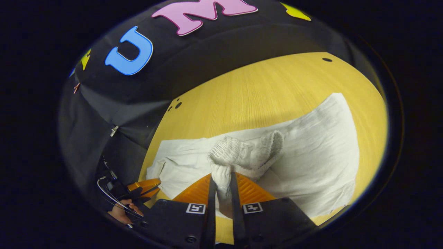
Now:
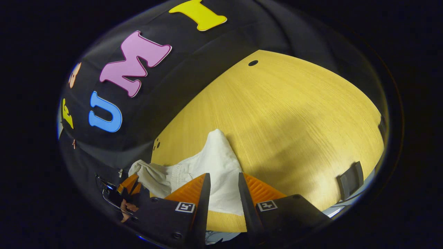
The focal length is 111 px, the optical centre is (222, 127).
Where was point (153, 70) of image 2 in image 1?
[225, 17]
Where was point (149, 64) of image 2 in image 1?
[225, 11]
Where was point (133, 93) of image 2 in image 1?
[184, 32]
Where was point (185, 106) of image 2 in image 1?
[236, 70]
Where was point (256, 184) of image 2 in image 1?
on the gripper
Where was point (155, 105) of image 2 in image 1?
[204, 54]
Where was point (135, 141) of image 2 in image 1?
[149, 94]
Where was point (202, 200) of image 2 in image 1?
on the gripper
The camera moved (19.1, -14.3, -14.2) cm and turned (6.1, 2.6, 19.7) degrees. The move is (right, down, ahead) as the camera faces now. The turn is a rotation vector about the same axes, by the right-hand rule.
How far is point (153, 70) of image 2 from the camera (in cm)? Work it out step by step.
Match in image 1: (225, 17)
Lens distortion: too large to triangulate
Estimated depth ~ 42.3 cm
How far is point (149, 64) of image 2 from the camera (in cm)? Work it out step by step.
Match in image 1: (225, 11)
Lens distortion: too large to triangulate
Estimated depth ~ 38.6 cm
